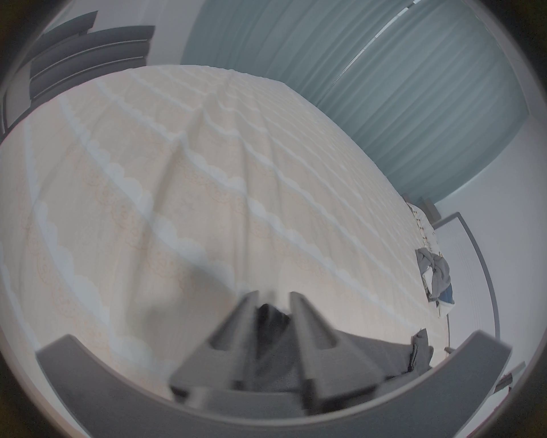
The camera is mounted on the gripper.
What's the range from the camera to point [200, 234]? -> The camera sees point [200, 234] at a depth of 0.11 meters.
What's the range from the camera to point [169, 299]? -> The camera sees point [169, 299] at a depth of 0.08 meters.
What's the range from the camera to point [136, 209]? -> The camera sees point [136, 209] at a depth of 0.09 meters.
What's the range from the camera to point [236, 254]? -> The camera sees point [236, 254] at a depth of 0.12 meters.
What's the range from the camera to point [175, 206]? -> The camera sees point [175, 206] at a depth of 0.11 meters.
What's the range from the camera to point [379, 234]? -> The camera sees point [379, 234] at a depth of 0.29 meters.
